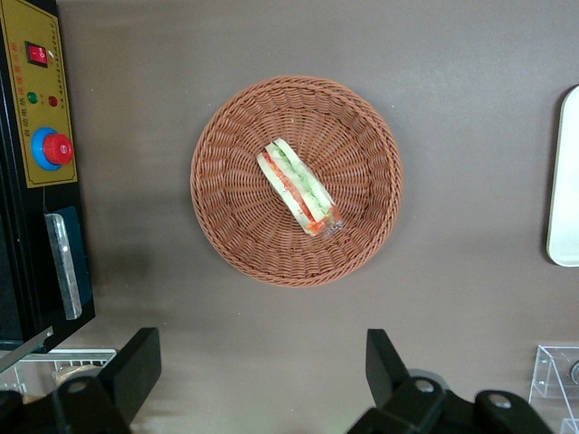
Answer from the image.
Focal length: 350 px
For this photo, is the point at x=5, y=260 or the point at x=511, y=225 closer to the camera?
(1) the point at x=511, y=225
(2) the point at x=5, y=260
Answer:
(2)
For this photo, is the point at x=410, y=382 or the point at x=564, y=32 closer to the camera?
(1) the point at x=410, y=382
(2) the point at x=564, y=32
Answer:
(1)
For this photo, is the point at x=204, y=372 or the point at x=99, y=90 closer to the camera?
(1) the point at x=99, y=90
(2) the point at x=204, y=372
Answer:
(1)
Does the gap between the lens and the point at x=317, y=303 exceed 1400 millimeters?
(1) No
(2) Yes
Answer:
(1)
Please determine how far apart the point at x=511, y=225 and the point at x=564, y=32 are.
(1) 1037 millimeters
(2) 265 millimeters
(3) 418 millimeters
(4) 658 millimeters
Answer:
(2)
